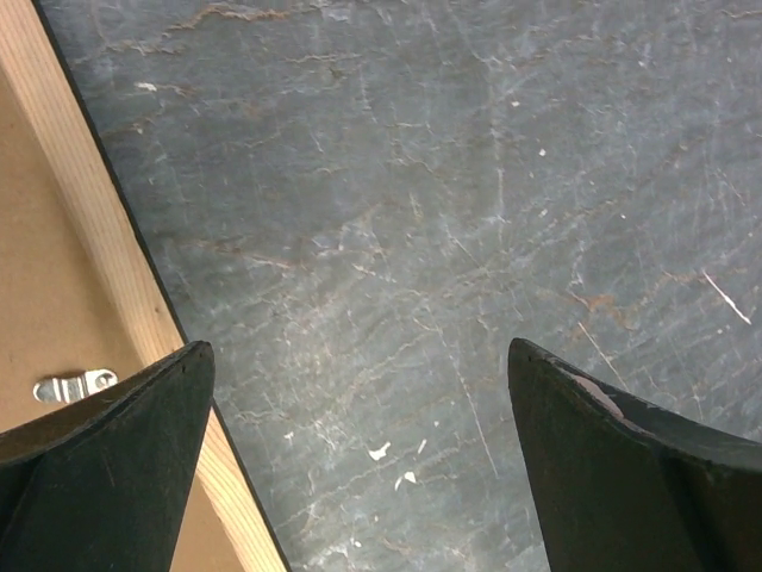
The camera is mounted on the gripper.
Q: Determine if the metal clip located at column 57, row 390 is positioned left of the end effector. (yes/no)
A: Yes.
